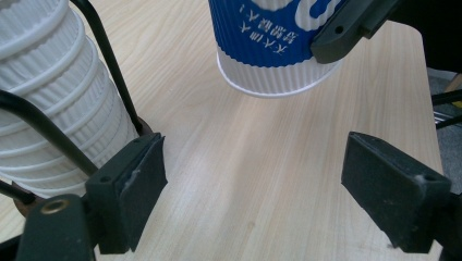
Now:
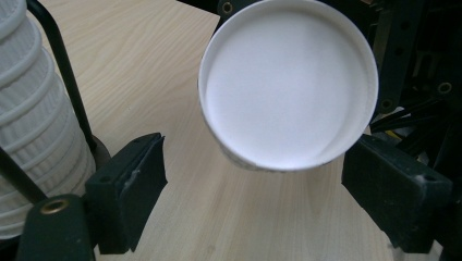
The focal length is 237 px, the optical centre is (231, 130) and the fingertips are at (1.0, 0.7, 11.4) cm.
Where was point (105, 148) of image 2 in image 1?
[149, 128]
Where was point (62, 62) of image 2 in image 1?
[106, 51]
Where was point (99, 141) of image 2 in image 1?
[144, 123]
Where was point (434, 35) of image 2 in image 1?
out of view
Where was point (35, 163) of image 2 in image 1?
[90, 144]
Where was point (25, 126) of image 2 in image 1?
[78, 111]
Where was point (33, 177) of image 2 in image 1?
[89, 156]
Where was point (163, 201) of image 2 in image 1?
[205, 178]
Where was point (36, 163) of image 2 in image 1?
[91, 144]
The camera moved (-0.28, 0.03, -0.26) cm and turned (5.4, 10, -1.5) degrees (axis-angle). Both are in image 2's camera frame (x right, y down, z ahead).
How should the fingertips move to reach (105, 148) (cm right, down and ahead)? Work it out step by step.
Match in image 1: (149, 128)
Lens distortion: small
Without the rotation = (149, 128) rotated by (-5.4, -10, 1.5) degrees = (99, 148)
Parallax in x = 99 - 105 = -6 px, too small to triangulate
Estimated depth ~ 19.7 cm
Right of the camera = (x - centre x) * depth / focal length = (105 - 231) * 19.7 / 237 = -10.5 cm
Down from the camera = (y - centre y) * depth / focal length = (148 - 130) * 19.7 / 237 = 1.5 cm
Offset = (right, down, depth) - fingertips = (-10.5, 1.5, 19.7) - (1.0, 0.7, 11.4) = (-11.5, 0.8, 8.3) cm
Between the fingers? no
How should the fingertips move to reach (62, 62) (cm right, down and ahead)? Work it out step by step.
Match in image 1: (106, 51)
Lens distortion: small
Without the rotation = (106, 51) rotated by (-5.4, -10, 1.5) degrees = (54, 64)
Parallax in x = 54 - 62 = -8 px, too small to triangulate
Estimated depth ~ 13.4 cm
Right of the camera = (x - centre x) * depth / focal length = (62 - 231) * 13.4 / 237 = -9.6 cm
Down from the camera = (y - centre y) * depth / focal length = (62 - 130) * 13.4 / 237 = -3.8 cm
Offset = (right, down, depth) - fingertips = (-9.6, -3.8, 13.4) - (1.0, 0.7, 11.4) = (-10.6, -4.5, 2.0) cm
Between the fingers? no
